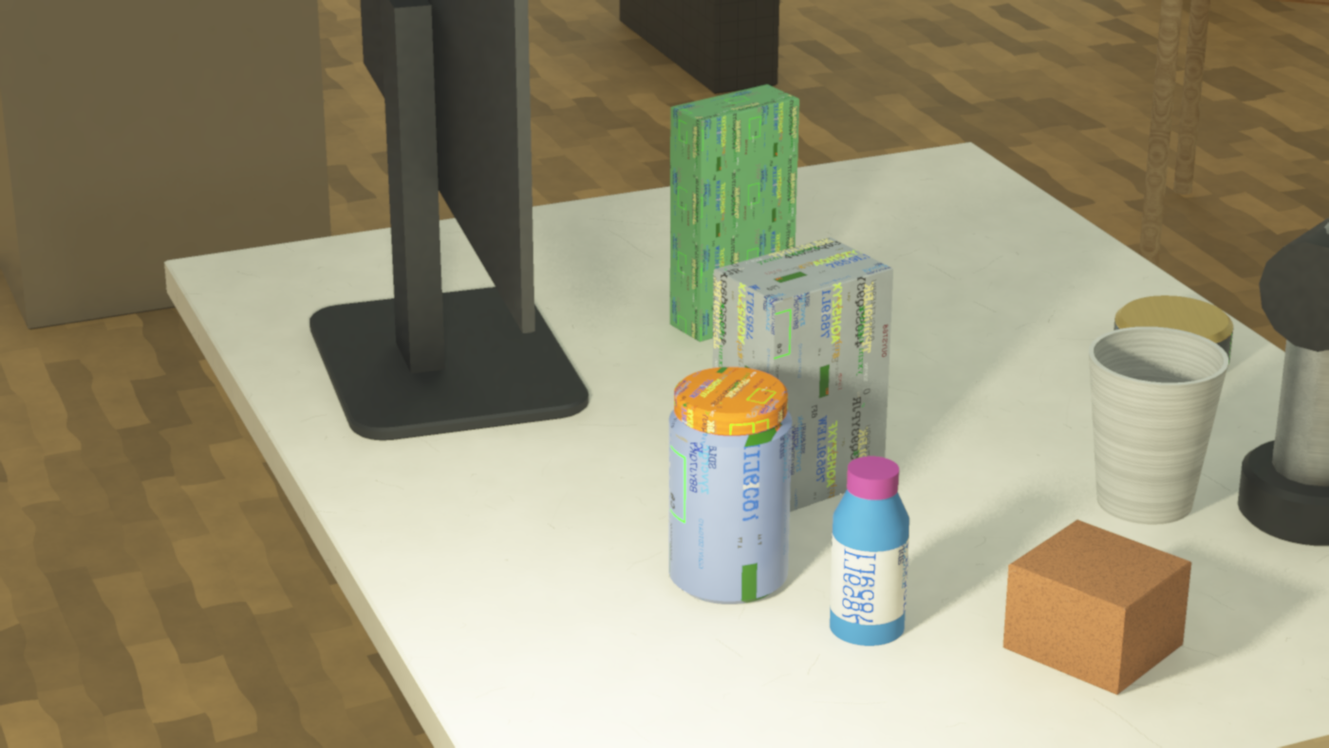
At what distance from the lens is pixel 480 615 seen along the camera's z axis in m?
1.533

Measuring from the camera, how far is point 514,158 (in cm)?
151.9

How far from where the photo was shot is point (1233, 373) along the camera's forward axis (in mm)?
1843

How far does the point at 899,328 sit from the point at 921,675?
48.6 cm

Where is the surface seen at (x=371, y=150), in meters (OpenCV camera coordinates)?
(-0.466, -0.356, 4.053)

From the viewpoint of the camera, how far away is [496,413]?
5.769ft

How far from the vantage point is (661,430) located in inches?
69.19

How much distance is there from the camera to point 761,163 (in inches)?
73.27

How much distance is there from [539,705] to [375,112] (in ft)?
9.416

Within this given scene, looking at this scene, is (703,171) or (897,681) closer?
(897,681)

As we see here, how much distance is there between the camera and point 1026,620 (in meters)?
1.480

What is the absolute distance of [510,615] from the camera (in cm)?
153.3

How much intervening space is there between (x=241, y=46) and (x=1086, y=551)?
2.124 m

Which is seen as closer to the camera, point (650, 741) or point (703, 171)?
point (650, 741)

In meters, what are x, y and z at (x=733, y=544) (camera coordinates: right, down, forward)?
(0.041, 0.102, 1.520)

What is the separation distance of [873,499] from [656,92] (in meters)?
2.897

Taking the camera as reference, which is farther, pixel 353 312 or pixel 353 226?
pixel 353 226
